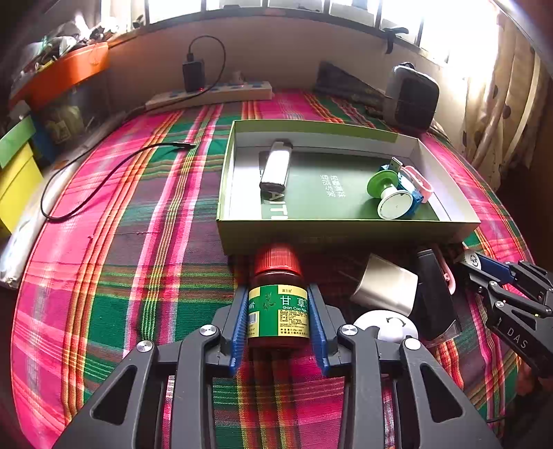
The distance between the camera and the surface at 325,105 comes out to 35.9 cm.
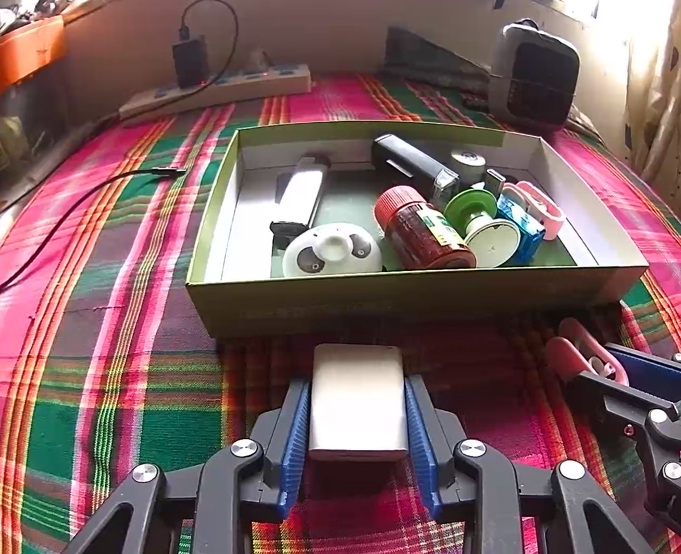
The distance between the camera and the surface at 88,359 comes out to 13.0 cm.
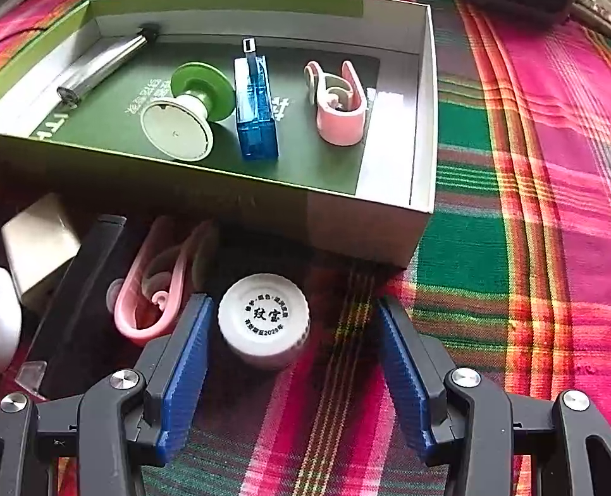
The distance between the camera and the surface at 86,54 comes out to 22.7 cm.
